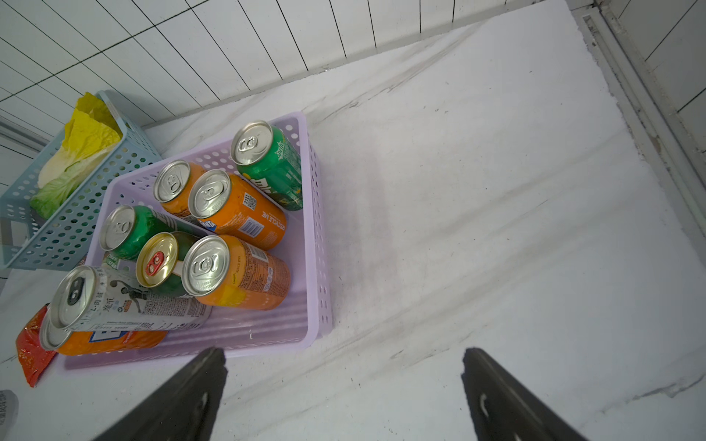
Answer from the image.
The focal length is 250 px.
On which side, left or right, of the fingers is the slim silver-white can near (101, 300)? left
Work out how far left or right the lilac basket near (243, 331) is from the claw. left 0.134 m
how far is the orange can near (229, 207) off the gripper centerline, left or right? left 0.122 m
Find the distance between the slim silver-white can near (101, 300) and the camera. 0.234 m
